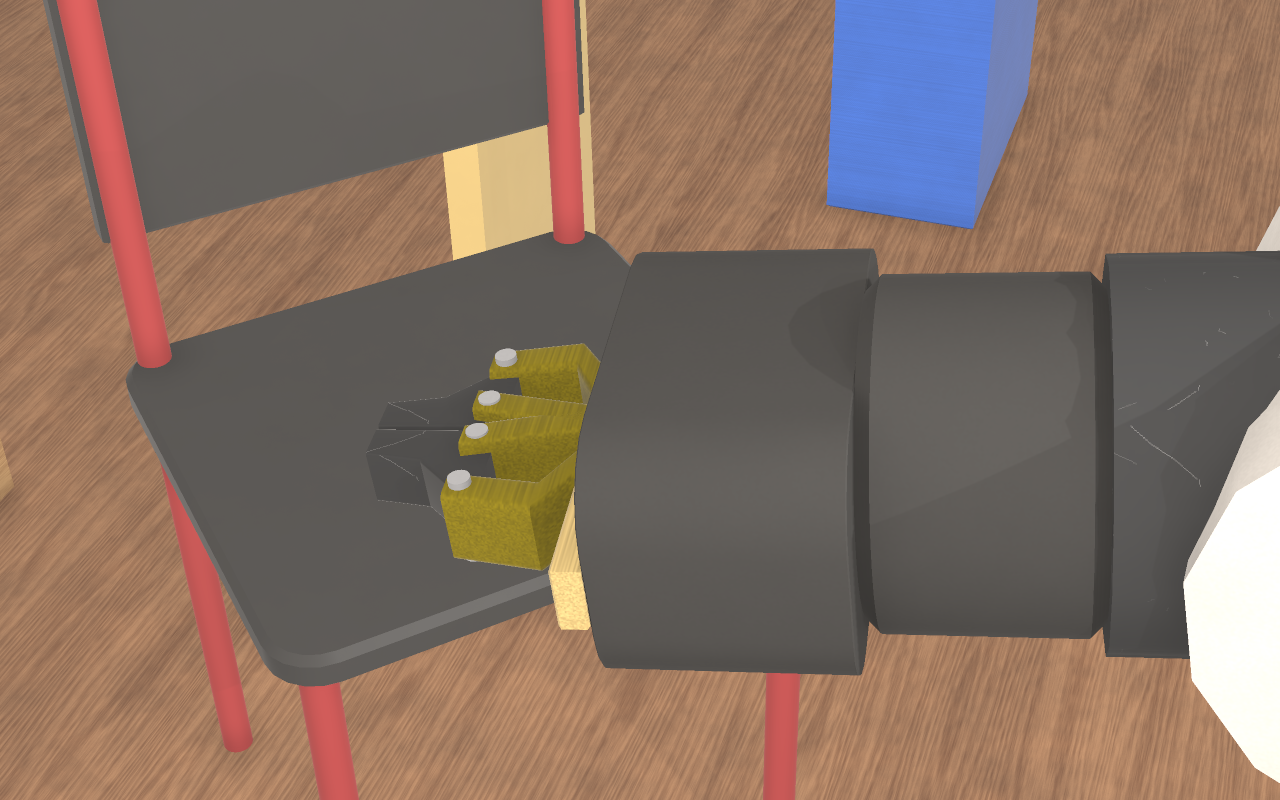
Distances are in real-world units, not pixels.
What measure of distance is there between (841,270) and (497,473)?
0.079 m

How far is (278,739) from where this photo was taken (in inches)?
72.38

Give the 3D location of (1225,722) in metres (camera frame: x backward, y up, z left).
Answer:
(-0.333, -0.057, -0.103)

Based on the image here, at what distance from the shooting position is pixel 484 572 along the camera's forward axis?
4.404 ft

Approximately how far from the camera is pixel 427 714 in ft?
6.104

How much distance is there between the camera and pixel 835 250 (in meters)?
0.379

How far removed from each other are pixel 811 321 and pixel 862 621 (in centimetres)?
5.7

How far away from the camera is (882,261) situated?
8.160 ft

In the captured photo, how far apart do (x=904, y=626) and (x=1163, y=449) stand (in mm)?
61

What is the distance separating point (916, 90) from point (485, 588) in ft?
4.341

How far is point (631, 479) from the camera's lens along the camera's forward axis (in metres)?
0.332

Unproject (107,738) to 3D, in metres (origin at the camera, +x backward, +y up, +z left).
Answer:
(-1.844, -0.330, 0.519)

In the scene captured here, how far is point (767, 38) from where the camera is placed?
3007mm

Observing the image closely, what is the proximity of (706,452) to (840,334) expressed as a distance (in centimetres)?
3.9

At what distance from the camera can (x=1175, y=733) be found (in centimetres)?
181.9

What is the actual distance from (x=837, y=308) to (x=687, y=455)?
0.159ft

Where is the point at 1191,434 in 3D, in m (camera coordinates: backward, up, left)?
(-0.319, -0.006, -0.093)

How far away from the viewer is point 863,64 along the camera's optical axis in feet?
8.043
